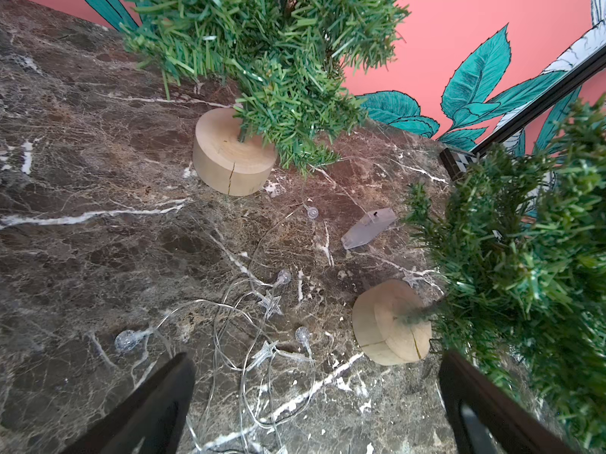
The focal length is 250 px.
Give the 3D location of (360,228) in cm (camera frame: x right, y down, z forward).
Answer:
(8.2, 0.1, 36.3)

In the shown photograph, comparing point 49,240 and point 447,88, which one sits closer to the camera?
point 49,240

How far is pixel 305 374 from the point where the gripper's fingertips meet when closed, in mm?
222

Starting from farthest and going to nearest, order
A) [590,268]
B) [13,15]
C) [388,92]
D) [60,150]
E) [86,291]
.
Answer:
1. [388,92]
2. [13,15]
3. [60,150]
4. [86,291]
5. [590,268]

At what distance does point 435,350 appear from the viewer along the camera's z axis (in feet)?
1.25

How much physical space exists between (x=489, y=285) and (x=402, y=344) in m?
0.14

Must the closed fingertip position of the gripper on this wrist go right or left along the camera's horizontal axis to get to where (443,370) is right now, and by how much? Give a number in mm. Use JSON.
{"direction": "right", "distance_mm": 47}

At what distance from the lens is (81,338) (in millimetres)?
230

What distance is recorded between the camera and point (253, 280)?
12.39 inches

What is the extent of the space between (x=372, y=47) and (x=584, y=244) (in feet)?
0.61

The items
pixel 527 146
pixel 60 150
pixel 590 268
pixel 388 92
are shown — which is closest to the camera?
pixel 590 268

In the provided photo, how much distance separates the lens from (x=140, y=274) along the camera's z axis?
0.27 m

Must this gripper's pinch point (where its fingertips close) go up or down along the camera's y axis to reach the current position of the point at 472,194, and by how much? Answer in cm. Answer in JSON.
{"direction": "up", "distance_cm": 7.1}

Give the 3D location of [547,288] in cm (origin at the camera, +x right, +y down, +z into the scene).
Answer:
(13.5, 3.2, 13.5)

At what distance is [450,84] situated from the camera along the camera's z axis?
61.3 cm

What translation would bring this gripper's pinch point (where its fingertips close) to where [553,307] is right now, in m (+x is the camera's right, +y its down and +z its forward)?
(0.152, -0.001, 0.057)

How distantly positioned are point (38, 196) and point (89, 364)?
164mm

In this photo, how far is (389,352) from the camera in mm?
298

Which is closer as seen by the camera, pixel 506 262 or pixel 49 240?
pixel 506 262

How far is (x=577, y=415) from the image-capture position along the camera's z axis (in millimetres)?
139

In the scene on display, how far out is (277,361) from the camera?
0.28 metres

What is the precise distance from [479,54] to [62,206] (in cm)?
79.2

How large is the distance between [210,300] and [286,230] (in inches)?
5.20

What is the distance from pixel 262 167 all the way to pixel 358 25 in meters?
0.20

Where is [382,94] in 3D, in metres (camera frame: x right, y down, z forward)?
(0.196, -0.305, 0.610)

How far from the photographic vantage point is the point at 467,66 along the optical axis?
0.58 meters

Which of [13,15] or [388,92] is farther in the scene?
[388,92]
